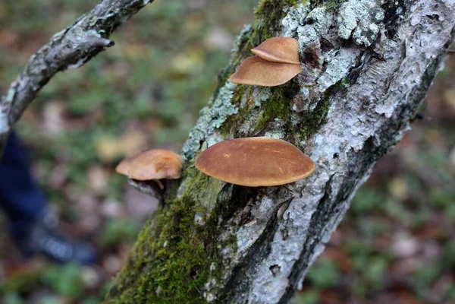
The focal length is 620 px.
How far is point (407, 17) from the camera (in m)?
0.44
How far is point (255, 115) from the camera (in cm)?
47.0
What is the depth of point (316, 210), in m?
0.47
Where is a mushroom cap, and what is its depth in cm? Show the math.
Pixel: (255, 161)
Endpoints: (196, 159), (315, 164)
Size in pixels = √((315 − 196)² + (164 − 159)²) = 119 px
True size ≈ 8.3 cm
Distance = focal length × true size / size in pixels = 620 × 8.3 / 119 = 43.2 cm
